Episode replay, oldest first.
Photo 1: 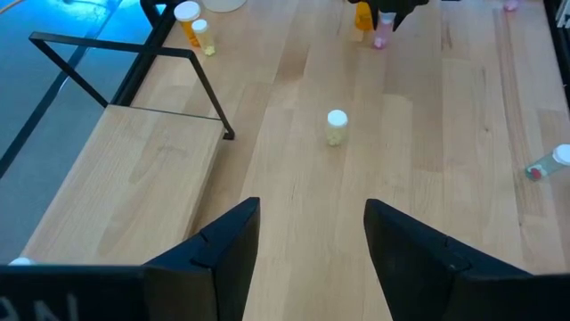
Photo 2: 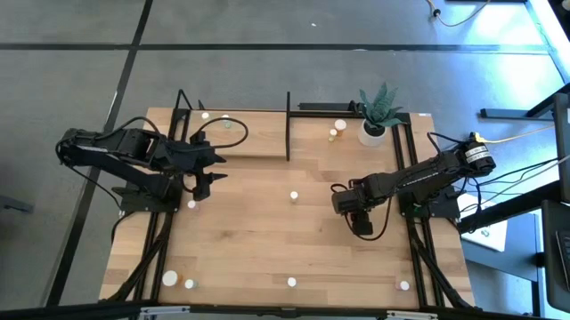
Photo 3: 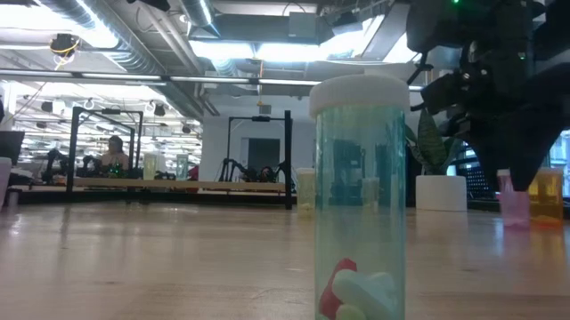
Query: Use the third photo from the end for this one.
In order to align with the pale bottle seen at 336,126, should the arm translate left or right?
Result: right
